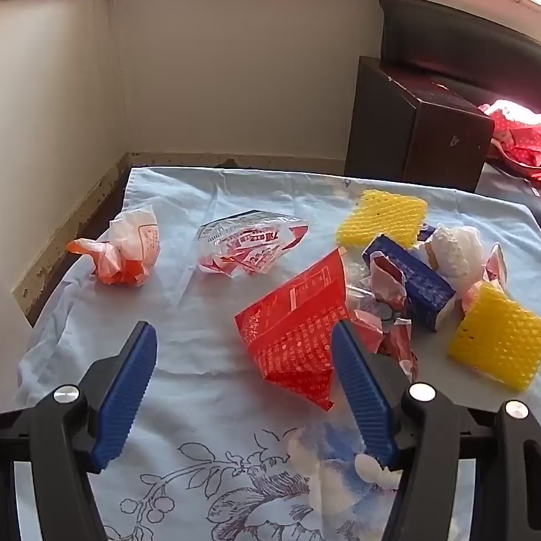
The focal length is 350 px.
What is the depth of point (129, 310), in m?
0.246
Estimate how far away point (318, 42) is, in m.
1.092
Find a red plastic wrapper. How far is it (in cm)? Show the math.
Location: (249, 241)
Edge pixels: (196, 247), (302, 237)
Size in the image = √((302 − 196)² + (247 − 237)²) = 106 px
Real size ≈ 8.3 cm
Depth = focal length × real size ÷ size in the image = 350 × 8.3 ÷ 106 = 27.4 cm
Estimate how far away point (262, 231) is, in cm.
27.1
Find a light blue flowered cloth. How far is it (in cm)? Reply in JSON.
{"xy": [234, 481], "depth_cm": 14.8}
